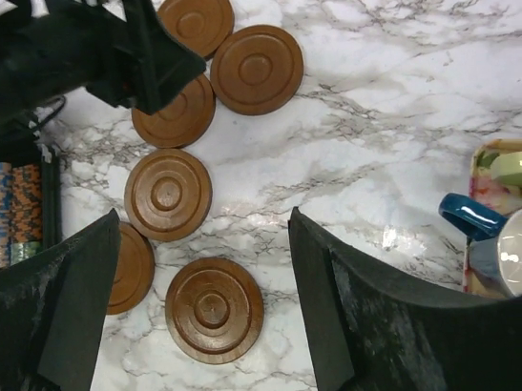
Query: Quick one: depth of the dark blue cup at <480, 223>?
a: 256 mm
b: 133 mm
Result: a: 256 mm
Query: How far laterally do the gripper fingers have to travel to be aligned with the dark blue cup at <480, 223>?
a: left 187 mm
b: right 187 mm
Result: b: right 187 mm
